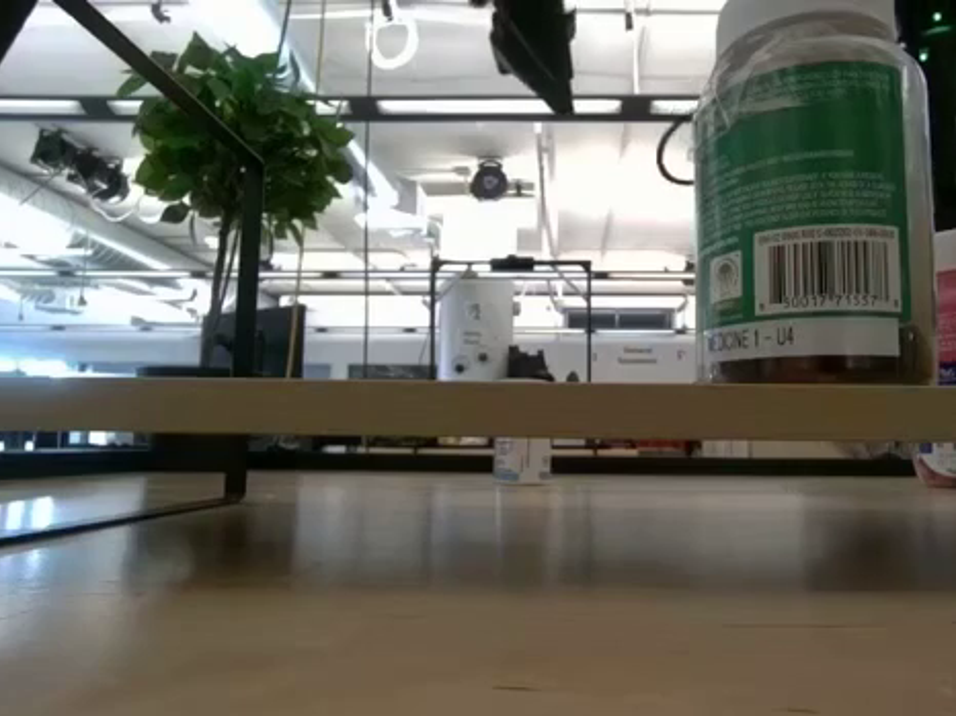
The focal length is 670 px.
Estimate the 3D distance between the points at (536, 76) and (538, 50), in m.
0.055
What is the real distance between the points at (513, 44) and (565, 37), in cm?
7.5
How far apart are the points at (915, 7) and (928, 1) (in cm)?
0.9
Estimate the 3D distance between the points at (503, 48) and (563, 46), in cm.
7.8
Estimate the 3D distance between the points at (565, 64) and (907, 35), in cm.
34.4
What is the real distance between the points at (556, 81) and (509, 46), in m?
0.042
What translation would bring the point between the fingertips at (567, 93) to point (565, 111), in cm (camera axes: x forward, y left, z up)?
2.1, 0.1, -0.3
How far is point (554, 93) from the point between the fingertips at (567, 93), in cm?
2.6
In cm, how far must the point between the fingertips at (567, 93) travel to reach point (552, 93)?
2.6
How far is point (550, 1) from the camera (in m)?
0.377
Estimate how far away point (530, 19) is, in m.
0.378
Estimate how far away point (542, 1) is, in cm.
37.8
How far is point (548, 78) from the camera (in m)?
0.434
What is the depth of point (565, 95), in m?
0.432
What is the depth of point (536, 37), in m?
0.380
